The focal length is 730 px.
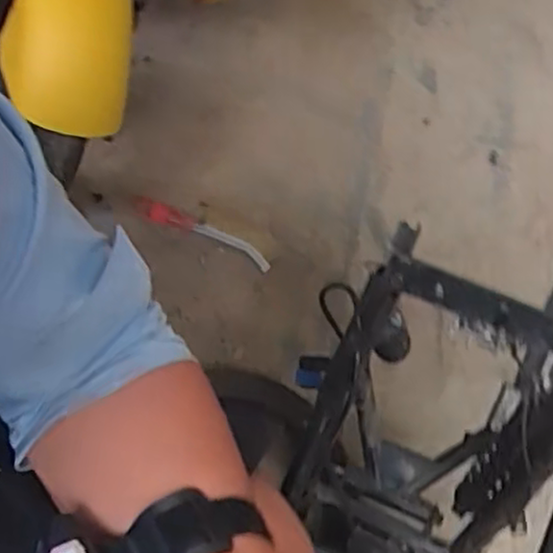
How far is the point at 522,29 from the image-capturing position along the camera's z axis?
4.151 ft

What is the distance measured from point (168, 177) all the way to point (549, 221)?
0.609 m

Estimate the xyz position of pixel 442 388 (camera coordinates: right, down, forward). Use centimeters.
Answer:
(24.2, 16.2, 106.9)

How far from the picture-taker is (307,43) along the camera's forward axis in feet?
4.076

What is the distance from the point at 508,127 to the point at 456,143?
0.291 feet

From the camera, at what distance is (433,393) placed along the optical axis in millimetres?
1065

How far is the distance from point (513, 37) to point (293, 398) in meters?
0.730

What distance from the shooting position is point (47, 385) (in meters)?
0.372

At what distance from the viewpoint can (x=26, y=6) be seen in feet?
2.708

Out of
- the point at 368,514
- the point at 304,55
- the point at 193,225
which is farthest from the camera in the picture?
the point at 304,55

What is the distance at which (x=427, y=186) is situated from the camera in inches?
46.81

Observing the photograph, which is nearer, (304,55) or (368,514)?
(368,514)

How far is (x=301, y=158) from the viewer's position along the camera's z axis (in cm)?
117.8

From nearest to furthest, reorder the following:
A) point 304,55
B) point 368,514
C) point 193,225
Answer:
point 368,514
point 193,225
point 304,55

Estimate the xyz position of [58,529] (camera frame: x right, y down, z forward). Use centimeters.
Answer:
(-10.2, 11.8, 33.5)

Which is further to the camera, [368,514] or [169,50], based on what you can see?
[169,50]

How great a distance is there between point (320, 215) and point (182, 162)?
0.776 feet

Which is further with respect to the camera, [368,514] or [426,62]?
[426,62]

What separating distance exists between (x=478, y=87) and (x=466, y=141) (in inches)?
3.71

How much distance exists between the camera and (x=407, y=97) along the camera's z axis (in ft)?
4.025

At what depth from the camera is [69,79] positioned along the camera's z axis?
85.8 cm

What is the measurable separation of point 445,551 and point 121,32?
70.3 cm

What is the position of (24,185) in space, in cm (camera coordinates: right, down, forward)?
(-11.3, -4.1, 32.6)
